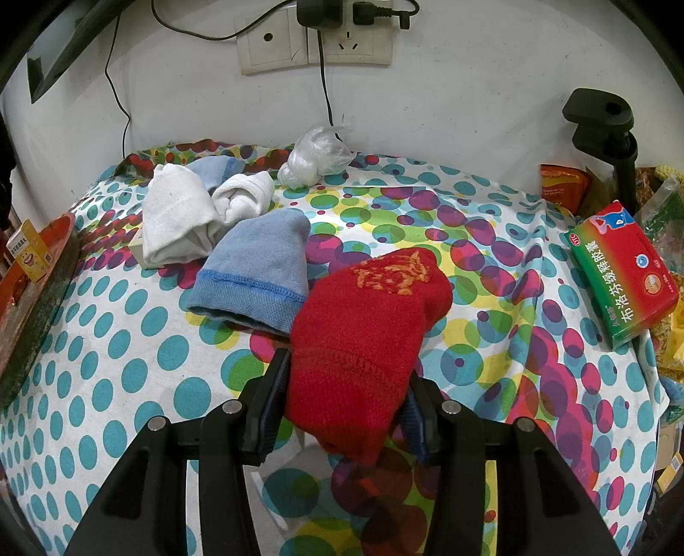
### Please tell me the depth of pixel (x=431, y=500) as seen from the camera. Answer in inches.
3.1 in.

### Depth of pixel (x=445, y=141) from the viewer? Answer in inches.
9.3 in.

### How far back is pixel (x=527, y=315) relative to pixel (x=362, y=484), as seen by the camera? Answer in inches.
1.1 in.

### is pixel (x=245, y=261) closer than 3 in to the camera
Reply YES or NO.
NO.

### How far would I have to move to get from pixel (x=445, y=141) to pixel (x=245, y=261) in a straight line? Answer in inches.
9.5 in.

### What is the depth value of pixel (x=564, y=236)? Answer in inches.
7.5 in.

